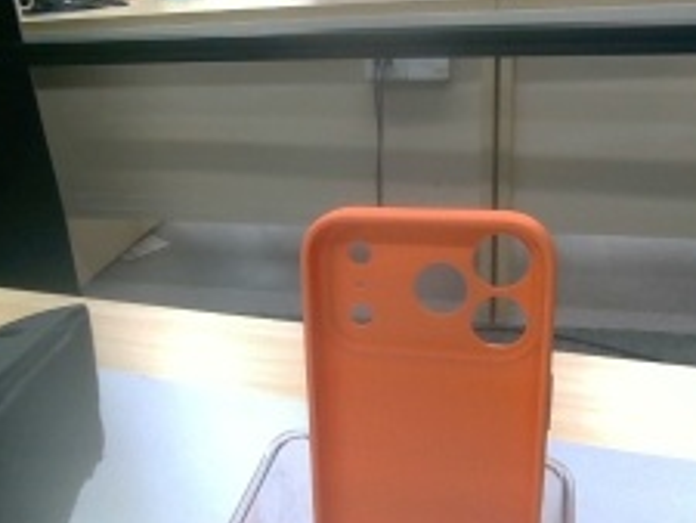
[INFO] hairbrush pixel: No hairbrush in view
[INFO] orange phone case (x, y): [431, 425]
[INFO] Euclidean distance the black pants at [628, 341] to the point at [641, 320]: No black pants visible
